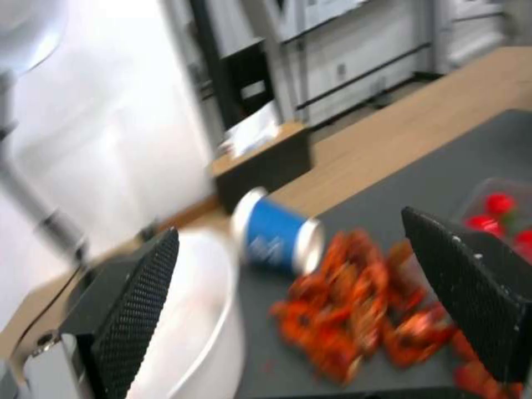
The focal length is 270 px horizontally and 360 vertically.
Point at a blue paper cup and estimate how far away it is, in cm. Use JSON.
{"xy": [274, 237], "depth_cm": 37.5}
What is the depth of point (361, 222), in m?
0.45
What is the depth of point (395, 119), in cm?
68.2
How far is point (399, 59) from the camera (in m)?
2.88
